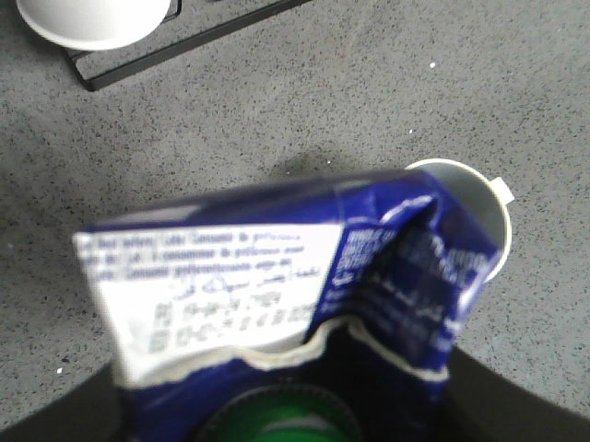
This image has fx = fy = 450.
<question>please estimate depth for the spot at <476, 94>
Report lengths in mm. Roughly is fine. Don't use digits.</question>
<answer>four hundred thirty-two millimetres</answer>
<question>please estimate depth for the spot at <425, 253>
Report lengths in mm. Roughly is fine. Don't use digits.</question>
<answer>sixty-nine millimetres</answer>
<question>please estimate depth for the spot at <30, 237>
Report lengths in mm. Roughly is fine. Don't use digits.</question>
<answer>three hundred twenty-four millimetres</answer>
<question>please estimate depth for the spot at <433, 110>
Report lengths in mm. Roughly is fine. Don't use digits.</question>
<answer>four hundred twenty-three millimetres</answer>
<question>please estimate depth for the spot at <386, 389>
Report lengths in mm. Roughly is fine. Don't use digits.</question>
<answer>seventy-six millimetres</answer>
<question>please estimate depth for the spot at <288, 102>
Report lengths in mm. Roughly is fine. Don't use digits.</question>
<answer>four hundred two millimetres</answer>
